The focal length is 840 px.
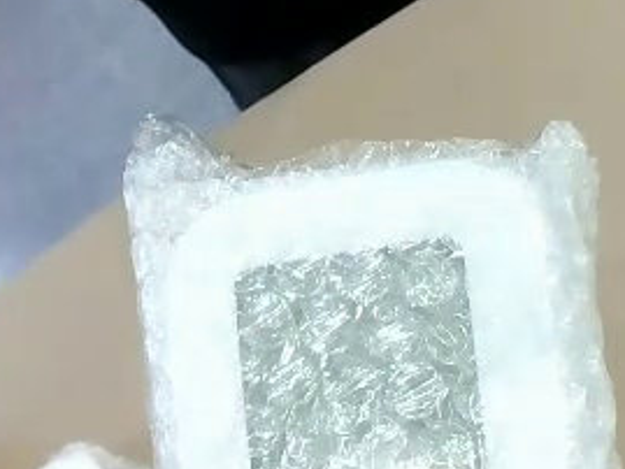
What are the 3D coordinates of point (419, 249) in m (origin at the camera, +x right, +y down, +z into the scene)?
(0.017, 0.002, 0.130)

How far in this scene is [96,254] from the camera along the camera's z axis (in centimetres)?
54.9

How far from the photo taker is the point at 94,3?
6.319 ft

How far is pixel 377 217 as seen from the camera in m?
0.133

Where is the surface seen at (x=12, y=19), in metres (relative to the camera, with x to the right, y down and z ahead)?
(-0.769, -0.554, 2.030)

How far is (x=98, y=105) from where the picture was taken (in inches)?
71.60

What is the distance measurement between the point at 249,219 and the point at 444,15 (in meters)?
0.393

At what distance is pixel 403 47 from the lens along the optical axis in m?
0.500

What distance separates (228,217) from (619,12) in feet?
1.275

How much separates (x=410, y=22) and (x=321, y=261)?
39.8 centimetres

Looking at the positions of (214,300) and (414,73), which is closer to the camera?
(214,300)

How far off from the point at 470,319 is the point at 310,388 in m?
0.027

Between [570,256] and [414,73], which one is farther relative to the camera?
[414,73]

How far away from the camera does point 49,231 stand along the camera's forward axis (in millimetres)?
1775

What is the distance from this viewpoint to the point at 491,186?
0.131 metres

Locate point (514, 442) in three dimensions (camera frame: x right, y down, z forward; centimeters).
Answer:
(3.0, 3.1, 12.2)

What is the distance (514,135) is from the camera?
0.457 metres

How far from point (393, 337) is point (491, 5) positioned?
39.9 centimetres

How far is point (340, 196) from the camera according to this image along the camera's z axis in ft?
0.441

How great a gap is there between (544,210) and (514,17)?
379mm
